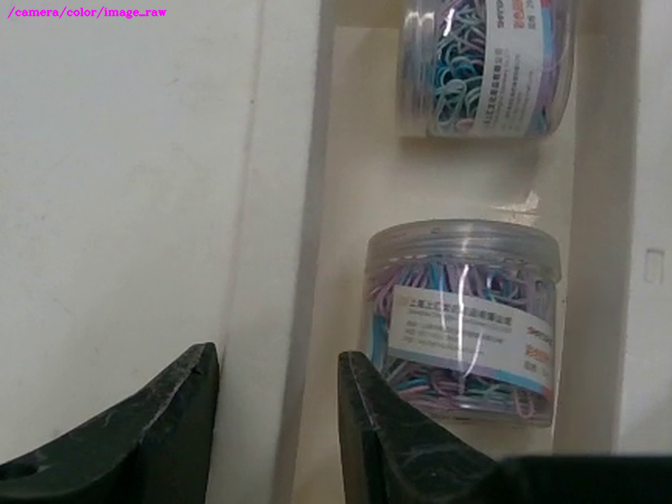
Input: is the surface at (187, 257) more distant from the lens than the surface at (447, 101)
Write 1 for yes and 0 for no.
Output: 0
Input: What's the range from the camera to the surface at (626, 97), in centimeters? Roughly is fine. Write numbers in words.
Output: Eighteen centimetres.
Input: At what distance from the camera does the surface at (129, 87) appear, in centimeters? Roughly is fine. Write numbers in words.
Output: Eighteen centimetres.
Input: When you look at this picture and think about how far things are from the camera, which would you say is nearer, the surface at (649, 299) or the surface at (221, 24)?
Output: The surface at (649, 299).
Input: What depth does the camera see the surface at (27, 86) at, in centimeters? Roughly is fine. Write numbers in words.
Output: Eighteen centimetres.
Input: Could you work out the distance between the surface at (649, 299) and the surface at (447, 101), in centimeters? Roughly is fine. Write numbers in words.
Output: Nine centimetres.
